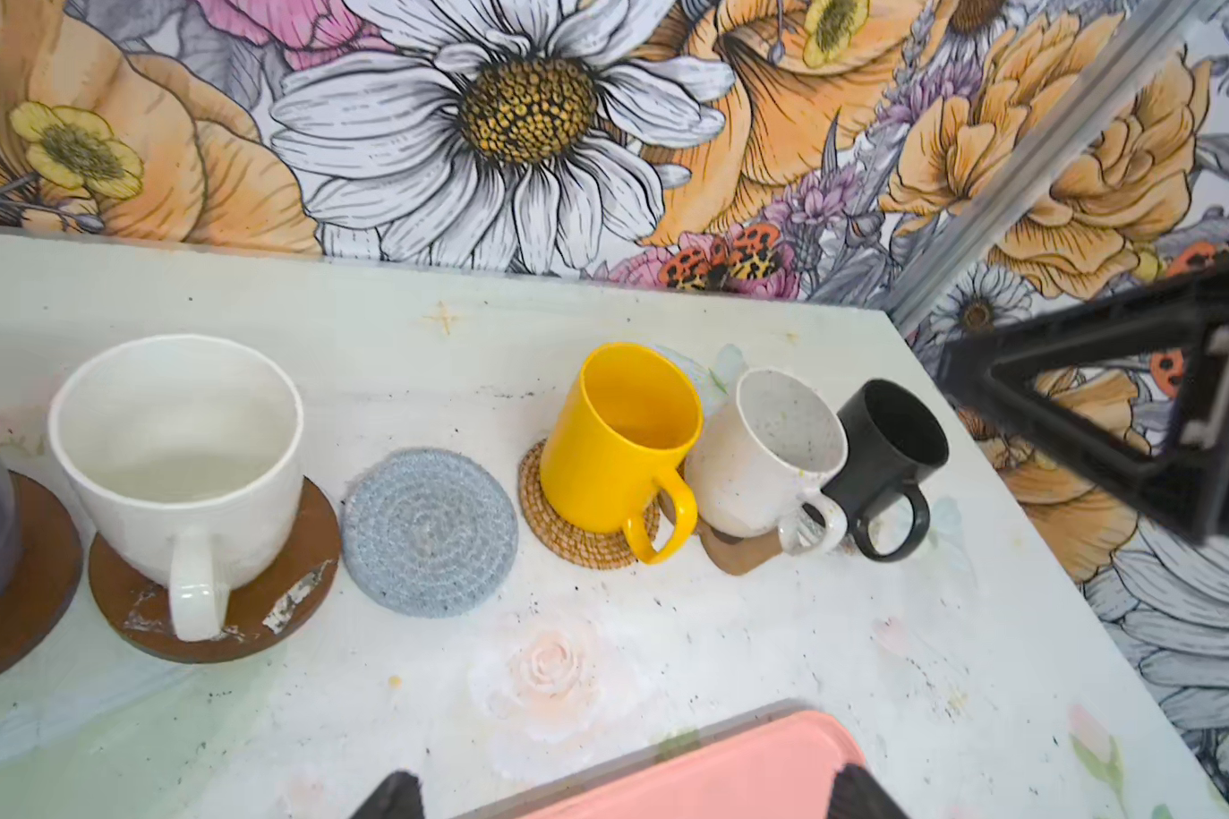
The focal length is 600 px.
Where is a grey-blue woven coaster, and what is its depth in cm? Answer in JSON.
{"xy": [427, 515], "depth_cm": 37.5}
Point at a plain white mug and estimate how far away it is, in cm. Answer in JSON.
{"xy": [176, 418], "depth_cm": 28.0}
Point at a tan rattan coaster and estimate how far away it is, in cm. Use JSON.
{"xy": [588, 548], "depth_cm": 41.0}
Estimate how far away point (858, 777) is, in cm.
9.1
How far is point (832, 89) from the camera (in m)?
0.53
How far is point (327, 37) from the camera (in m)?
0.38
